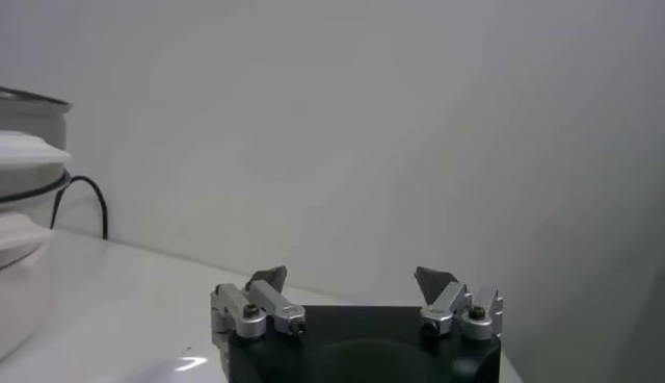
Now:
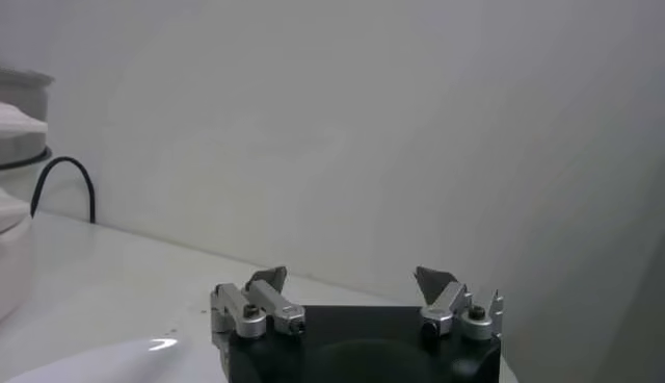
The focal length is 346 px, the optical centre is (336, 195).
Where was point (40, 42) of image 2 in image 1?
[53, 65]
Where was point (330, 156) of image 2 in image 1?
[337, 169]
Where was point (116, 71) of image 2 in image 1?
[127, 91]
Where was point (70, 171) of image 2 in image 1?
[83, 188]
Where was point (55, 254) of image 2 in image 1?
[72, 272]
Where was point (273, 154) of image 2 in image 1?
[281, 168]
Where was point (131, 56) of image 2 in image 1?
[140, 76]
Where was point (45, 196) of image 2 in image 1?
[60, 213]
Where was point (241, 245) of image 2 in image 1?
[251, 257]
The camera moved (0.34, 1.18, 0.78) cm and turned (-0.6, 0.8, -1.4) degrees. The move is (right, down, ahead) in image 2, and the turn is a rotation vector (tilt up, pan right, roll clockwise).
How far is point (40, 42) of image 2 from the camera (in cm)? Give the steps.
In image 1: (53, 65)
Lens distortion: small
Corrected for the turn = (53, 65) rotated by (0.6, -0.8, 1.4) degrees = (47, 52)
Shift in y = 52 - 42 = 10 px
Pixels from centre = 52 - 195 = -143 px
Depth = (focal length * move down - pixels from centre * move ahead) / shift = (346 * 1.18 - (-143) * 0.78) / 10 = (408.28 - (-111.54)) / 10 = 519.82 / 10 = 52.0 cm
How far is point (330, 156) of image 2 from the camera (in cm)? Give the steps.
In image 1: (337, 169)
Lens distortion: small
Corrected for the turn = (337, 169) rotated by (0.6, -0.8, 1.4) degrees = (333, 165)
Shift in y = 165 - 156 = 9 px, too small to triangulate
Depth ~ 48.3 cm
